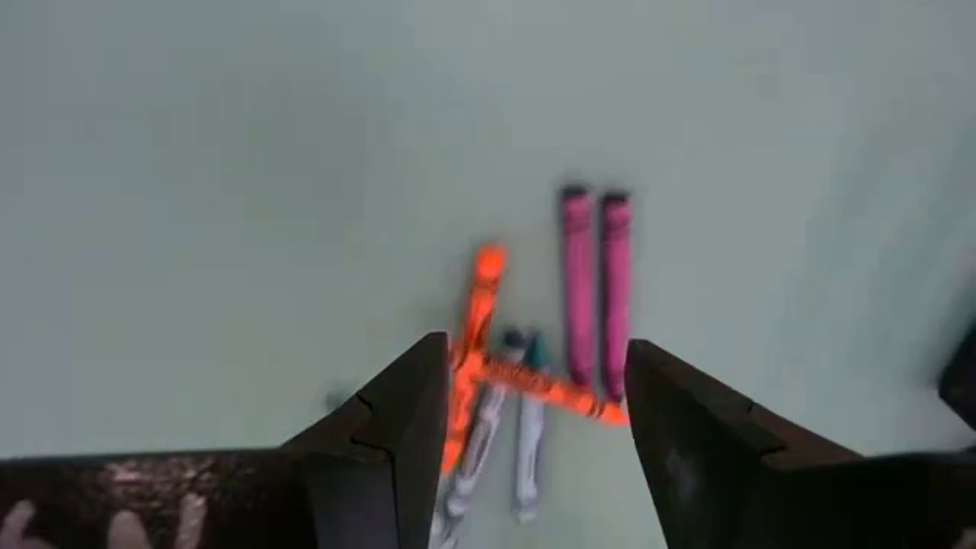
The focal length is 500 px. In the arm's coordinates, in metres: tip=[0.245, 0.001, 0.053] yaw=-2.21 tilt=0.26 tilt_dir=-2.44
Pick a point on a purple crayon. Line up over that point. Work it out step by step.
Purple crayon: at (615, 235)
Where the gripper would land: (500, 297)
Error right in the picture ≈ 0.034 m
Error up in the picture ≈ 0.015 m
Picture right, in the arm's axes = (cos(yaw), sin(yaw)) = (cos(-2.21), sin(-2.21)) = (-0.597, -0.803)
Picture up, in the arm's axes = (-sin(yaw), cos(yaw)) = (0.803, -0.597)
Move = error right · picture right + error up · picture up = 0.034 · (-0.597, -0.803) + 0.015 · (0.803, -0.597) = (-0.008, -0.036) m
Goal = tip + move = (0.245, 0.001) + (-0.008, -0.036) = (0.237, -0.035) m
Distance to move = √((-0.008)² + (-0.036)²) = 0.037 m
Lined up already (within 0.02 m)? 0.037 ≥ 0.02, so no
